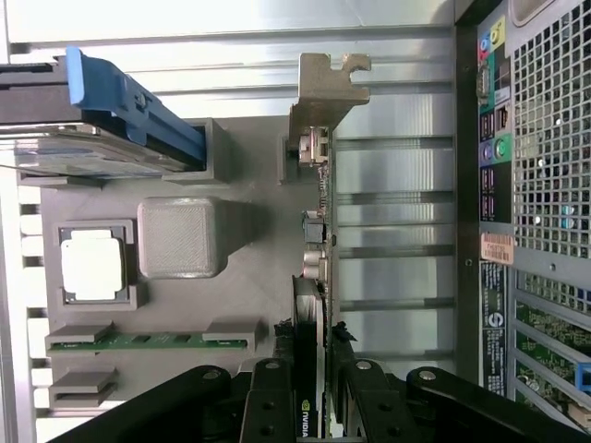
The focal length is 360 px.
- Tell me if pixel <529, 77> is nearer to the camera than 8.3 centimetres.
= no
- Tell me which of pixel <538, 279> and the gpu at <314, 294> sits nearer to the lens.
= gpu at <314, 294>
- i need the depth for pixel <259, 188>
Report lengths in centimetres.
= 26.4
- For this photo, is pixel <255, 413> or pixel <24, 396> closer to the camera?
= pixel <255, 413>
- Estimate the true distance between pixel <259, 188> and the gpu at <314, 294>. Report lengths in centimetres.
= 13.6
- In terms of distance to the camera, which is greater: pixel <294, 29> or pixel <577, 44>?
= pixel <294, 29>
